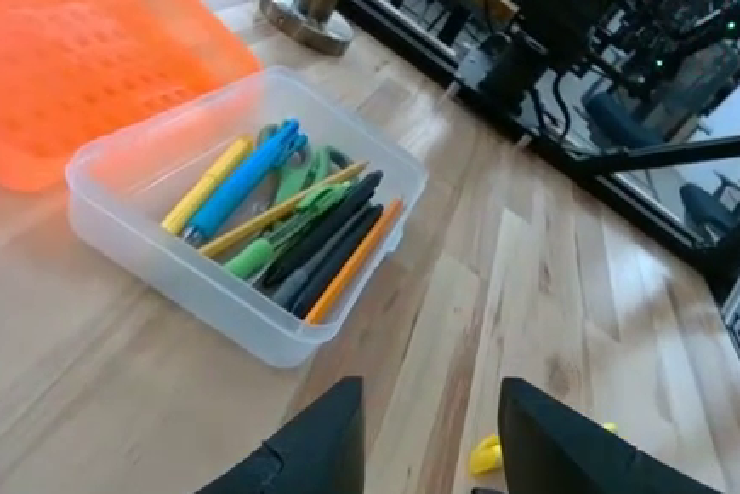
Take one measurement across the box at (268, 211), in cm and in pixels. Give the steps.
True size ≈ 13.7 cm
Edge pixels: (139, 123), (368, 280)
Size in pixels = √((368 - 139)² + (280 - 123)²) = 278 px
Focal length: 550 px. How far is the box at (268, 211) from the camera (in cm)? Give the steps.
Depth = focal length · true size / size in pixels = 550 · 13.7 / 278 = 27.1 cm
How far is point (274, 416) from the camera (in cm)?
23.8
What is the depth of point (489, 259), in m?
0.443
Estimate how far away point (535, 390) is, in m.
0.099
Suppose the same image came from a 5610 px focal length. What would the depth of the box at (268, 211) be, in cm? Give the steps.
Depth = focal length · true size / size in pixels = 5610 · 13.7 / 278 = 276.5 cm
